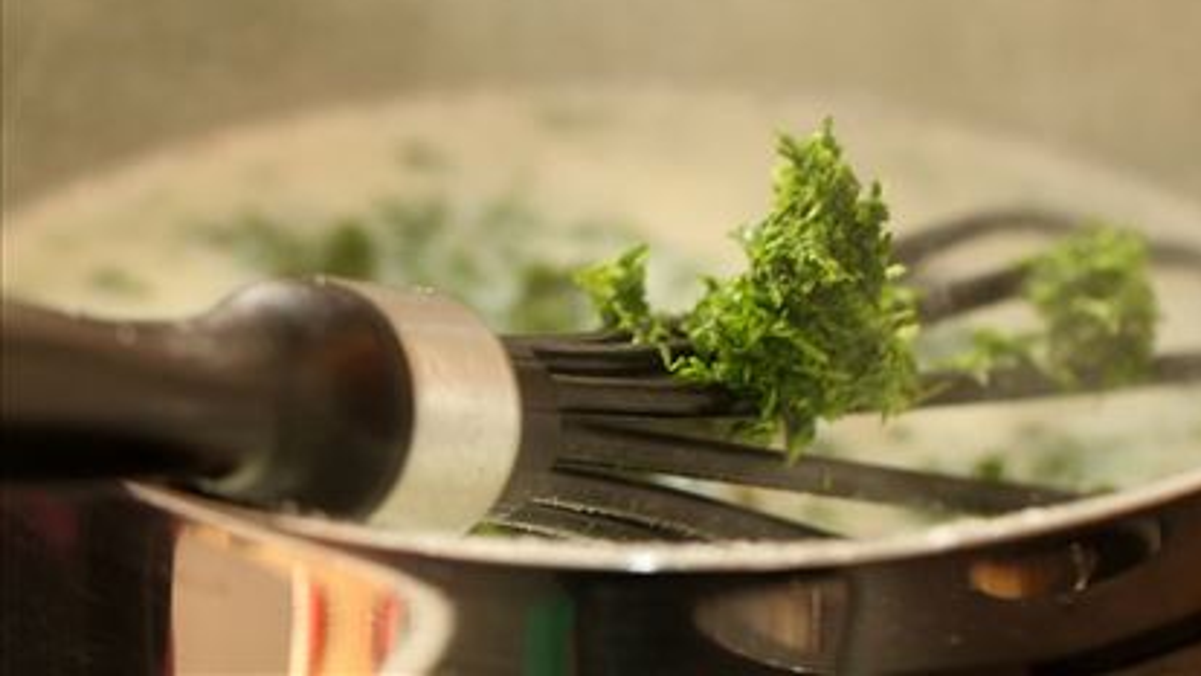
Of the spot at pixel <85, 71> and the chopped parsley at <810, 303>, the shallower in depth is the chopped parsley at <810, 303>.
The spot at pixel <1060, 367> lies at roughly 55.5 centimetres from the camera.
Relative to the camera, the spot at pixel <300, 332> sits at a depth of 36.5 centimetres.
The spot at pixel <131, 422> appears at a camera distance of 34.8 centimetres.
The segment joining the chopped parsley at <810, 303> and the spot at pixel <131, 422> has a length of 11.4 centimetres.
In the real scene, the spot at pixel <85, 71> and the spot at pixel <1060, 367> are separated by 15.1 centimetres, point to point.
